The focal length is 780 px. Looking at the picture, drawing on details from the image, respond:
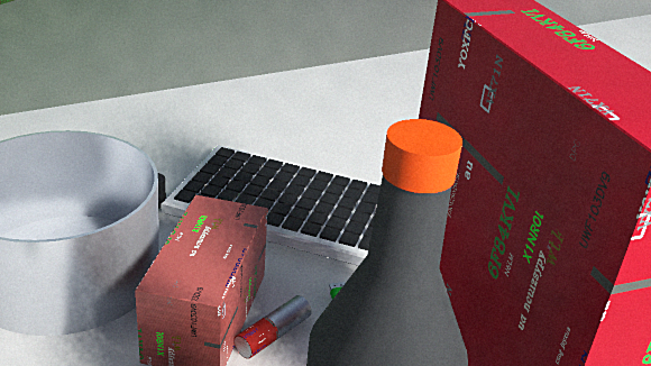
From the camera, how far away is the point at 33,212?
2.387 feet

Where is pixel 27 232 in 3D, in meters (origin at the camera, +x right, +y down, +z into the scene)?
(-0.278, 0.047, 0.718)

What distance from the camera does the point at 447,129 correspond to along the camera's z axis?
1.039 ft

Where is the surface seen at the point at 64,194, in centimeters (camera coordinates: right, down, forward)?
(-24.8, 1.1, 73.2)

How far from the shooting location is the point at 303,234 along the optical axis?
73.5 centimetres

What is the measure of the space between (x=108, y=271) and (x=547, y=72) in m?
0.375

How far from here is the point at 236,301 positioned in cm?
59.9

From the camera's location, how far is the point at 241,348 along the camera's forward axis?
60.9 centimetres

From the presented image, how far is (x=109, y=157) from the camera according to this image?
709 millimetres

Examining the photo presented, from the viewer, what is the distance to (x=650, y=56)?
1232mm

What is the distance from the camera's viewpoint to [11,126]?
2.921 ft

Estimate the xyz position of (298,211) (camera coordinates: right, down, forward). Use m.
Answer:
(-0.027, 0.028, 0.761)

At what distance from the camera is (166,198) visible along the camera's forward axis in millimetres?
770
